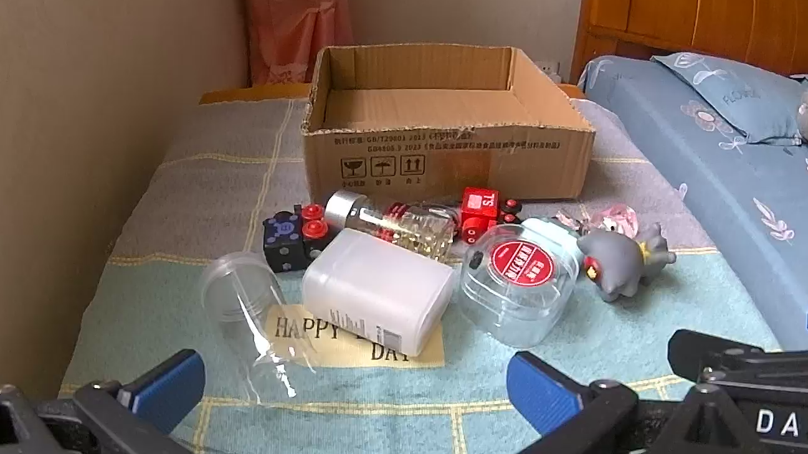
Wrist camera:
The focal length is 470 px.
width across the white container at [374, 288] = 87 mm
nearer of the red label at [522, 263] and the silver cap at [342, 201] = the red label
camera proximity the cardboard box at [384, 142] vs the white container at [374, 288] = the white container
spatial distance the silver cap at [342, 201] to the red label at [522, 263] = 139 mm
